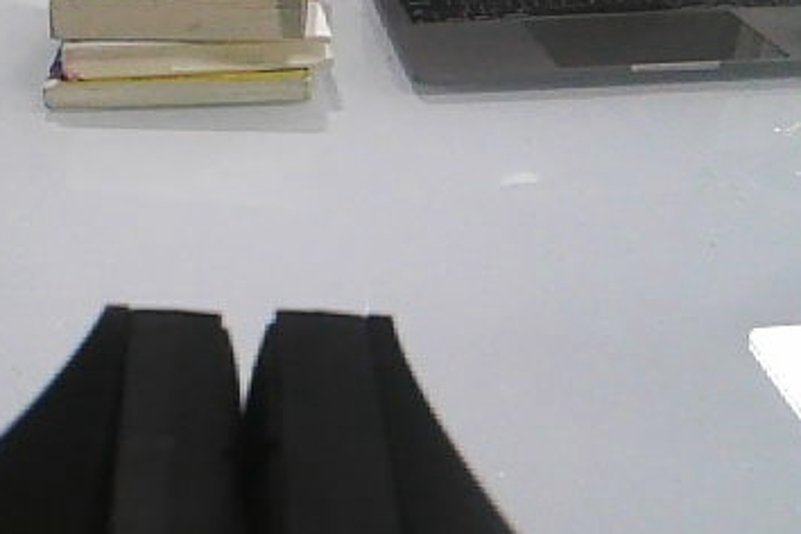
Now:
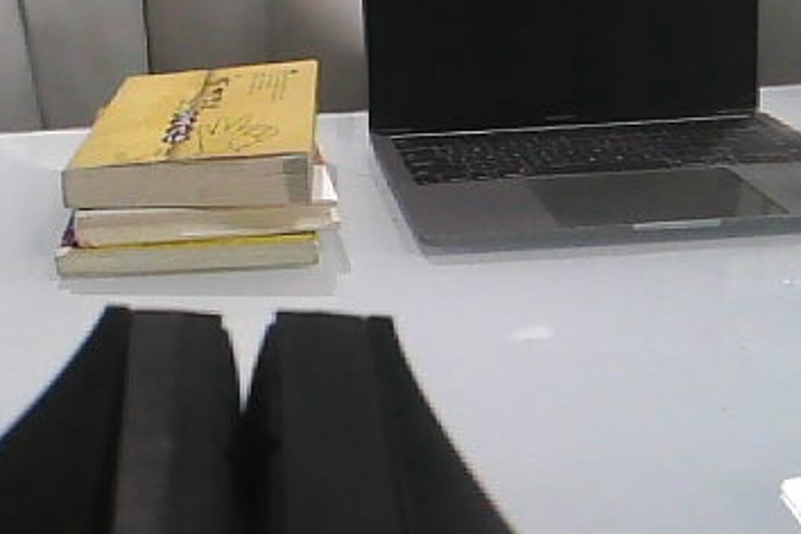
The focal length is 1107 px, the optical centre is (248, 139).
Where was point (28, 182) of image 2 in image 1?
[15, 13]
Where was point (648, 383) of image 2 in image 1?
[637, 221]
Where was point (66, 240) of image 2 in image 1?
[54, 73]
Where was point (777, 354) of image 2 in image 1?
[768, 194]
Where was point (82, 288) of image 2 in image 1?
[70, 121]
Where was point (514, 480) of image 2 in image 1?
[499, 312]
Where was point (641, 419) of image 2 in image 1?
[628, 256]
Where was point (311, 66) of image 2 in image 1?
out of view
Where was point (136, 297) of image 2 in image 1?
[125, 131]
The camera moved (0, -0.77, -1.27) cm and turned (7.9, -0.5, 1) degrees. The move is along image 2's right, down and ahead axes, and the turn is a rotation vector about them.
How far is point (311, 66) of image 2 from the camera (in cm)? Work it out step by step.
Same point in image 1: out of view, so can't triangulate
Estimated depth ~ 80.9 cm
